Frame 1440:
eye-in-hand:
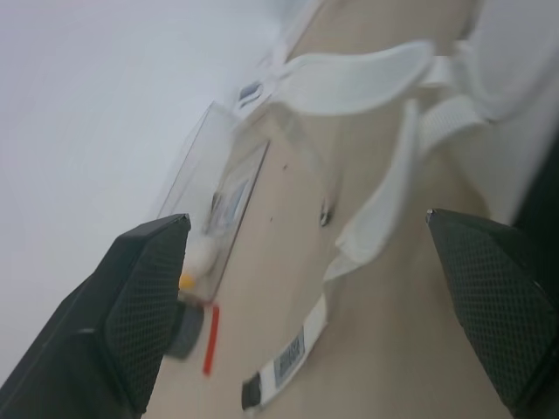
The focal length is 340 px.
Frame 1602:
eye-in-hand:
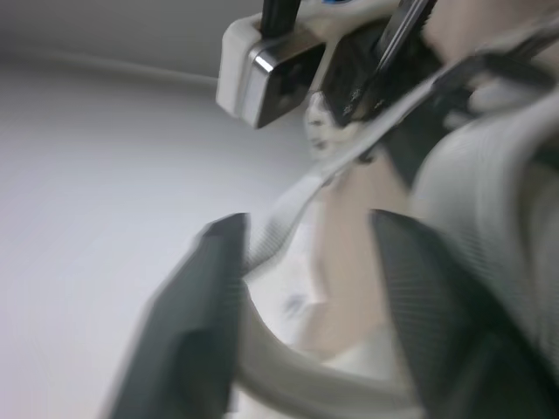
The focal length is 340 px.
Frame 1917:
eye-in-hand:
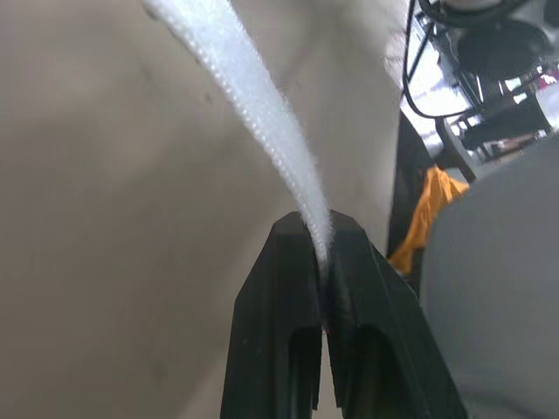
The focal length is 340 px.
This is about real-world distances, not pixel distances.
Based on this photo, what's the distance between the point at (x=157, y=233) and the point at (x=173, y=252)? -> Estimated: 7 mm.
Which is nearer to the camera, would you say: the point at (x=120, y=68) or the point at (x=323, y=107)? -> The point at (x=120, y=68) is closer to the camera.
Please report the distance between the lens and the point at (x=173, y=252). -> It's about 92 mm away.
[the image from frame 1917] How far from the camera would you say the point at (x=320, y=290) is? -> I'd estimate 69 mm.
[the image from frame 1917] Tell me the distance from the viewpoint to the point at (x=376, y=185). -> Estimated at 187 mm.
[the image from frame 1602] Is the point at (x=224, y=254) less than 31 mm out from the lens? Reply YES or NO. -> NO.
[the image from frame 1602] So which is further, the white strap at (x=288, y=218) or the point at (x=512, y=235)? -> The farther one is the white strap at (x=288, y=218).
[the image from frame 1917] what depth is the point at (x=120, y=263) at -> 83 mm from the camera.
